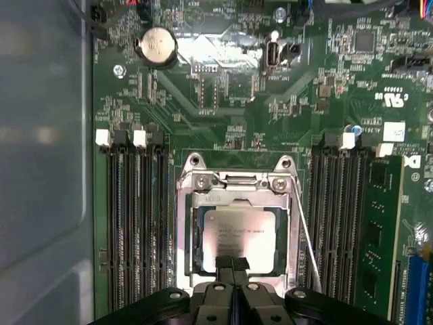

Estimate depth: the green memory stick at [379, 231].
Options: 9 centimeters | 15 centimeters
15 centimeters
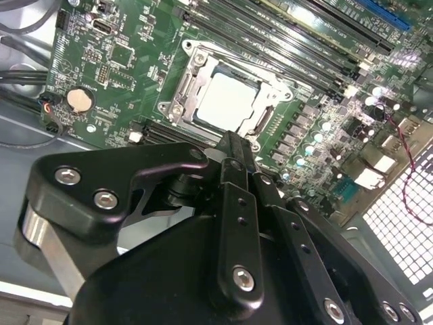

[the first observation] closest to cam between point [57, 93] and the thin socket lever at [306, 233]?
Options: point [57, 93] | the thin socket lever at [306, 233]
point [57, 93]
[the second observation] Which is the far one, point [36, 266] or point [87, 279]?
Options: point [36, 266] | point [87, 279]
point [36, 266]
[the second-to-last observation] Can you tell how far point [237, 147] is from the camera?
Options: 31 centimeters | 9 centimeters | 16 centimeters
16 centimeters
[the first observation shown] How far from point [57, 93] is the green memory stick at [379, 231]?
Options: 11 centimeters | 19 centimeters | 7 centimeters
19 centimeters
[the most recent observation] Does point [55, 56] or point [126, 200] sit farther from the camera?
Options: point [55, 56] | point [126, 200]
point [55, 56]
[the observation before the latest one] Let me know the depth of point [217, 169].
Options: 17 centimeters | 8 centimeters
17 centimeters
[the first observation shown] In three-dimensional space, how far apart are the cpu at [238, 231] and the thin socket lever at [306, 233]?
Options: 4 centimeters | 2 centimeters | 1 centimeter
4 centimeters
